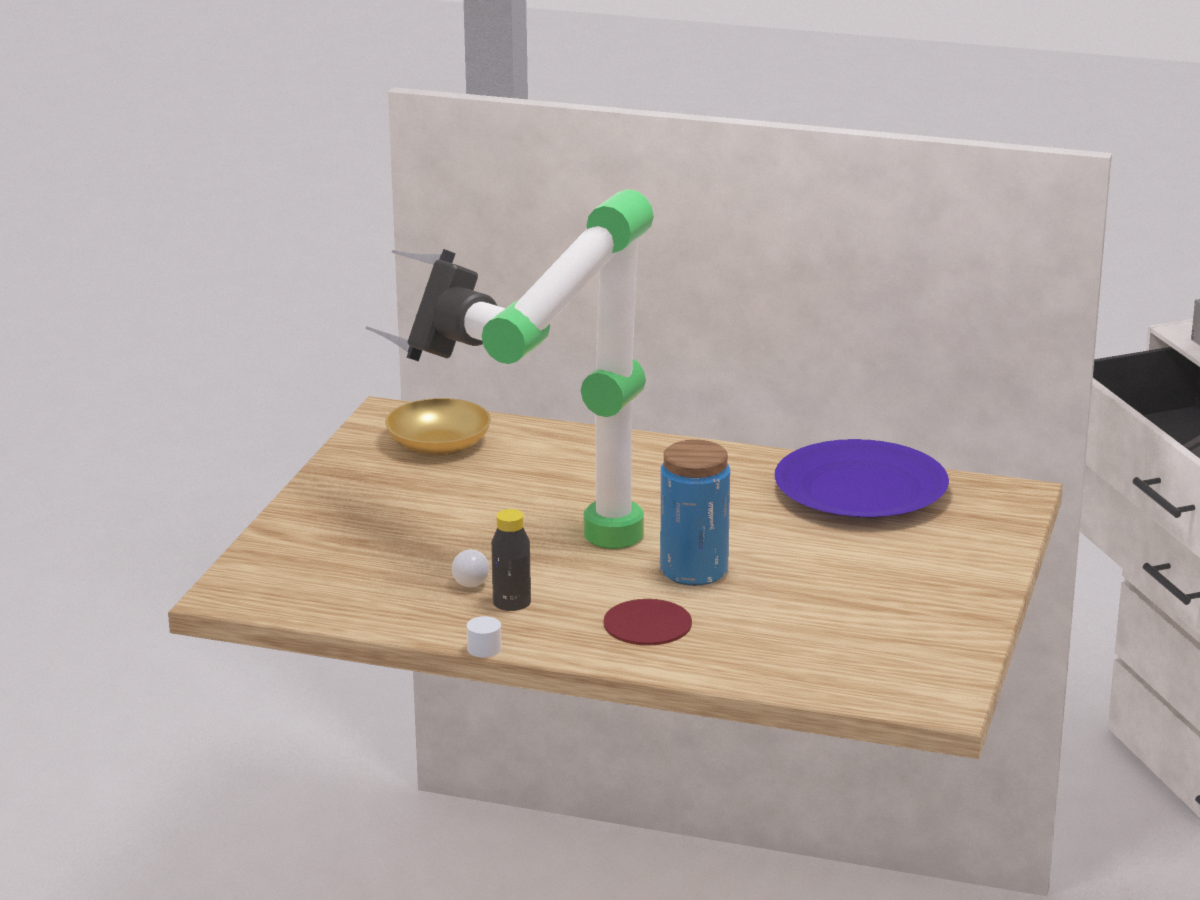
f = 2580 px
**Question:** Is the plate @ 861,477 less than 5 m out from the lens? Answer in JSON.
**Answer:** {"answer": true}

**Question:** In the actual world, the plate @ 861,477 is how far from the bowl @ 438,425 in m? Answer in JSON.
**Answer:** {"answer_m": 0.55}

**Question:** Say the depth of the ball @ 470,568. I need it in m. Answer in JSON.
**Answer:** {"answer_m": 2.91}

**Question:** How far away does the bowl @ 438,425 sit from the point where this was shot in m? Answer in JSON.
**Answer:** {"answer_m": 3.31}

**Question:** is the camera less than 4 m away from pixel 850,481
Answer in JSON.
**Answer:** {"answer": true}

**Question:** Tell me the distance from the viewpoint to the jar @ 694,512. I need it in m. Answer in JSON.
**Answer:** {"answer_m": 2.89}

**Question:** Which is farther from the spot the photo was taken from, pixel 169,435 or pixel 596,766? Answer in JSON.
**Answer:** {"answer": "pixel 169,435"}

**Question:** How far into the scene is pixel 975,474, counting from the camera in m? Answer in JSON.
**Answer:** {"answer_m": 3.19}

